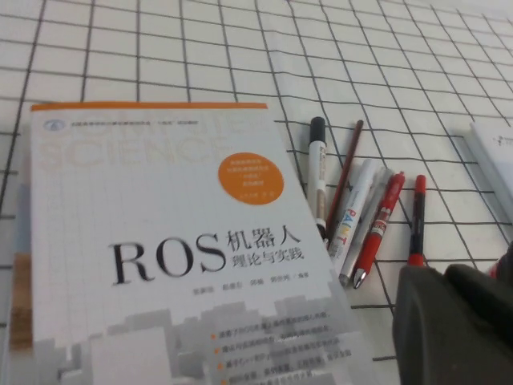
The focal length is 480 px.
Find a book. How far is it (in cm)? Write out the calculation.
Position in the image: (182, 269)
Opposite edges: (32, 243), (323, 243)
Apparent size = 323 - 32 = 291 px
True size ~ 18.6 cm
Depth = focal length * true size / apparent size = 480 * 18.6 / 291 = 30.7 cm
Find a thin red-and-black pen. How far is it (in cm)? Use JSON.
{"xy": [419, 200], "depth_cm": 44.4}
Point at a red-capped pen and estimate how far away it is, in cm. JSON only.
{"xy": [373, 241], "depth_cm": 39.5}
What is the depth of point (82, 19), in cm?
50.0
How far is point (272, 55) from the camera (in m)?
0.545
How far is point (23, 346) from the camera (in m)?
0.287
